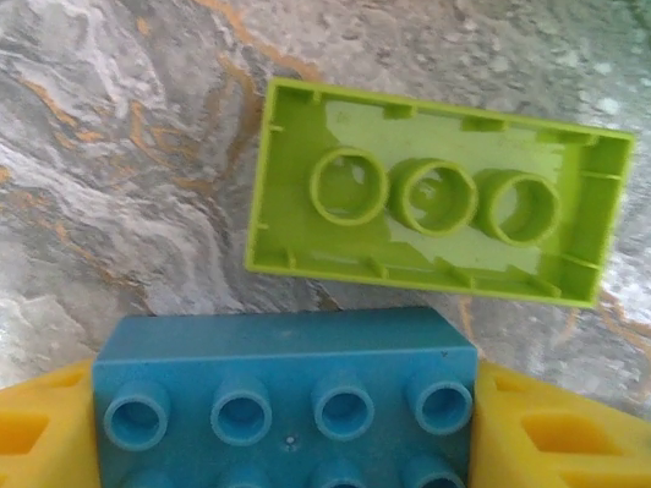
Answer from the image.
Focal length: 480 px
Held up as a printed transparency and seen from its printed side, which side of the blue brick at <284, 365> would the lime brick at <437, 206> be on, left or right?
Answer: Right
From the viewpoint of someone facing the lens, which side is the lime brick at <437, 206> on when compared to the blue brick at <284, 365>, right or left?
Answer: Left
